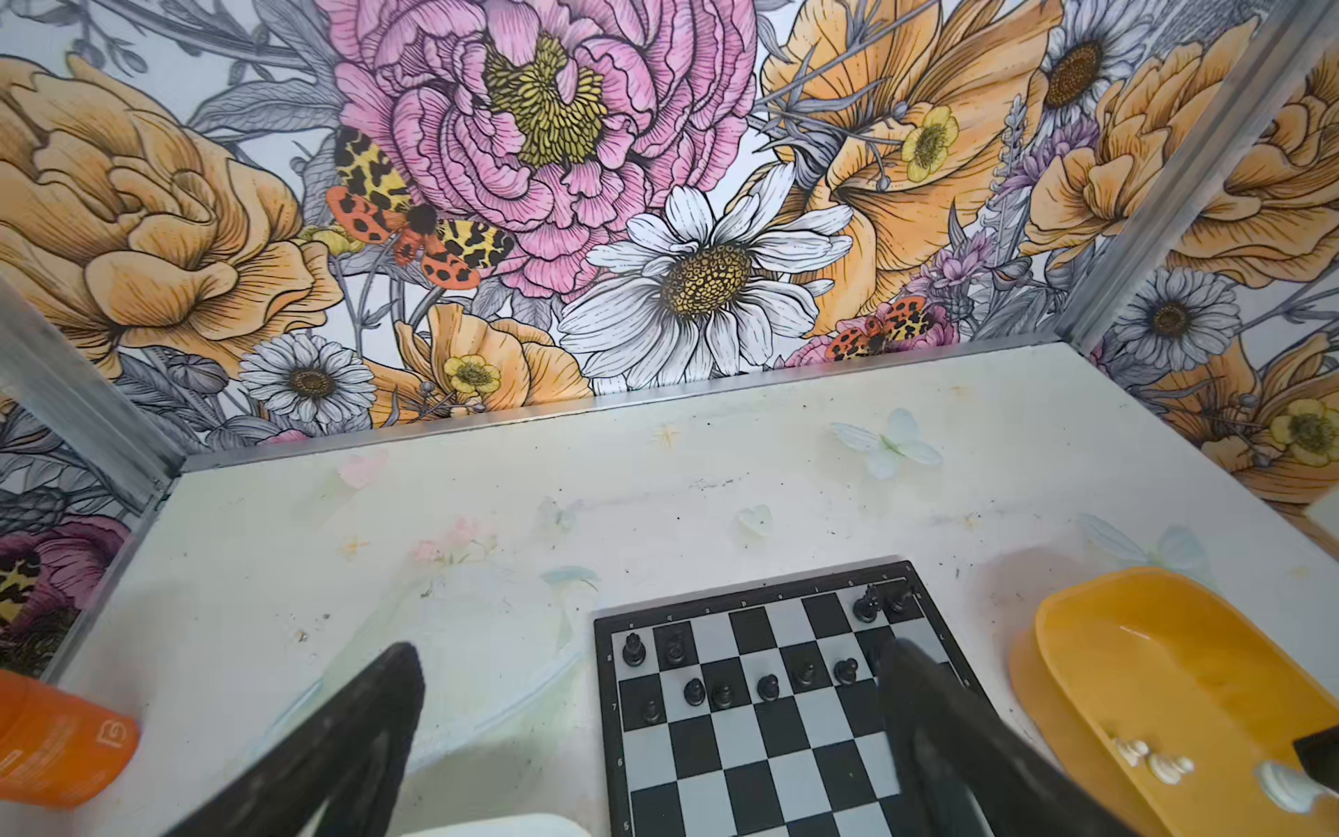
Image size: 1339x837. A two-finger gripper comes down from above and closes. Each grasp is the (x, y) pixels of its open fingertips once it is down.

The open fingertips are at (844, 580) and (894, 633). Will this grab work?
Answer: Yes

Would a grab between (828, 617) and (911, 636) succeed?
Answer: No

